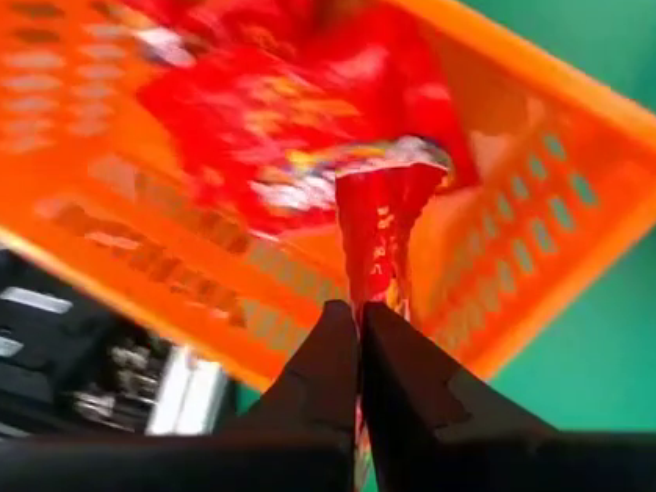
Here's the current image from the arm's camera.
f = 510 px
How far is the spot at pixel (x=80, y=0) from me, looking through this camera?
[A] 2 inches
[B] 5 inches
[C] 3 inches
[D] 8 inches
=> [B]
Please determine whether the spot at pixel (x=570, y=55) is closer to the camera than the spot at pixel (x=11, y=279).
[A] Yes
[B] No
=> [A]
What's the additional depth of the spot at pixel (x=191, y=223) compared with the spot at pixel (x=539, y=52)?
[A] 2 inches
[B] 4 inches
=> [B]
